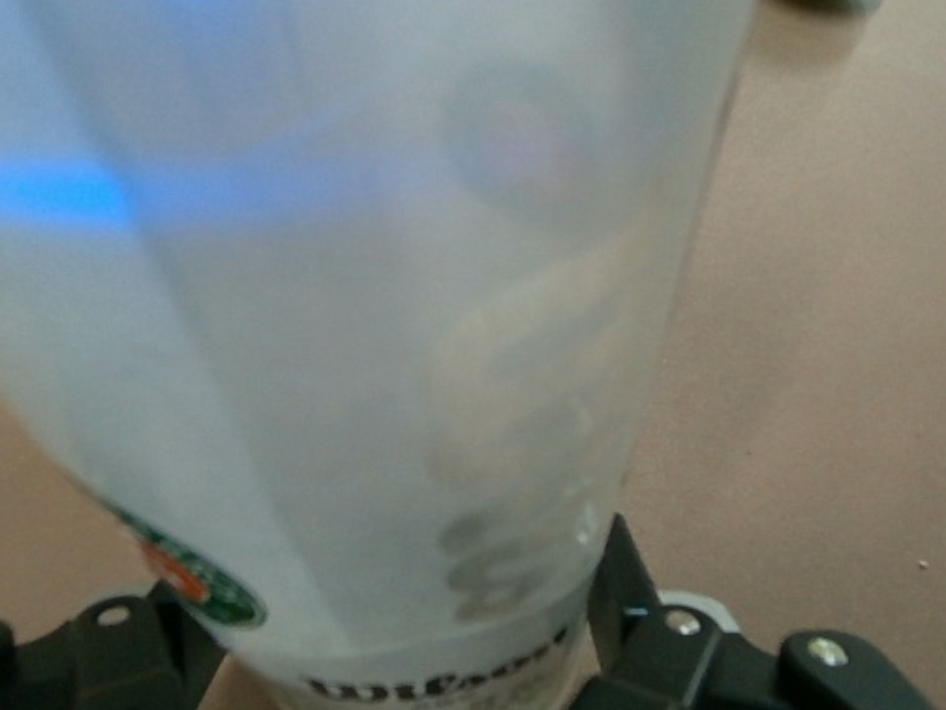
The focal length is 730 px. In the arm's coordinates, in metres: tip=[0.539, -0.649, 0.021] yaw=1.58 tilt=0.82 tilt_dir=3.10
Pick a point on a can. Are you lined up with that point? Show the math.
Can: at (366, 269)
Going straight down, the gripper lands at: (420, 607)
Error right in the picture ≈ -0.002 m
Error up in the picture ≈ -0.023 m (measured in the arm's xy plane; from this camera angle, the point appears above the landing spot)
Picture right, in the arm's axes = (cos(yaw), sin(yaw)) = (cos(1.58), sin(1.58)) = (-0.009, 1.000)
Picture up, in the arm's axes = (-sin(yaw), cos(yaw)) = (-1.000, -0.009)
Move = error right × picture right + error up × picture up = -0.002 × (-0.009, 1.000) + (-0.023) × (-1.000, -0.009) = (0.023, -0.002) m
New position = tip + move = (0.539, -0.649) + (0.023, -0.002) = (0.562, -0.651) m
Distance to move = √(0.023² + (-0.002)²) = 0.023 m
Lined up (within 0.02 m)? 0.023 ≥ 0.02, so no
